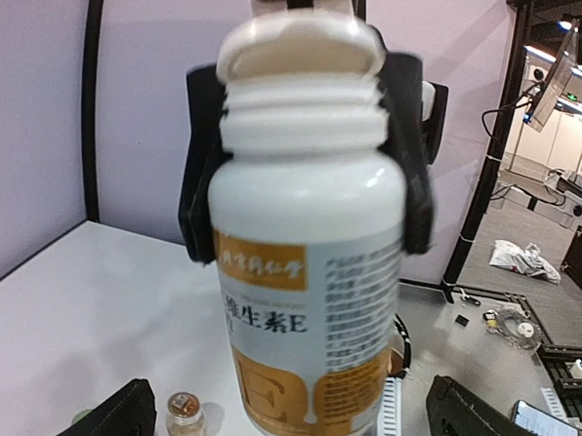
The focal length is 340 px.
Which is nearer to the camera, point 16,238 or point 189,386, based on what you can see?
point 189,386

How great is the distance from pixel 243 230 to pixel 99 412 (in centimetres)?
6.2

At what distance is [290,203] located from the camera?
65 millimetres

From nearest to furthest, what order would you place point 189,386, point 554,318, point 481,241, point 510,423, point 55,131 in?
point 510,423
point 189,386
point 55,131
point 554,318
point 481,241

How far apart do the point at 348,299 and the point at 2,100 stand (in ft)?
2.570

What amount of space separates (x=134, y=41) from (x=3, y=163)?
42.4 cm

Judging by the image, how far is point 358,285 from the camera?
0.229 feet

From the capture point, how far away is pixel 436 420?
3.29 inches

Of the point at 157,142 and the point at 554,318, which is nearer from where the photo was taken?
the point at 157,142

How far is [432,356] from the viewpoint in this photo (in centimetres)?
57.3

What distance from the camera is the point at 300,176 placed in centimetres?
6.6

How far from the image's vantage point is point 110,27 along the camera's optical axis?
26.70 inches

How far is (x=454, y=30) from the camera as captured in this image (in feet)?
1.876

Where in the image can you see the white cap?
(302,47)

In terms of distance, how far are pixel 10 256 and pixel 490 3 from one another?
1.215m

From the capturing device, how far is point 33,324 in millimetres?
468

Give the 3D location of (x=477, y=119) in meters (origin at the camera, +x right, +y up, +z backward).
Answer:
(0.407, 0.216, -0.638)

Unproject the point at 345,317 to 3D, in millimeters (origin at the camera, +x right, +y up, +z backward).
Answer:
(12, -22, -72)
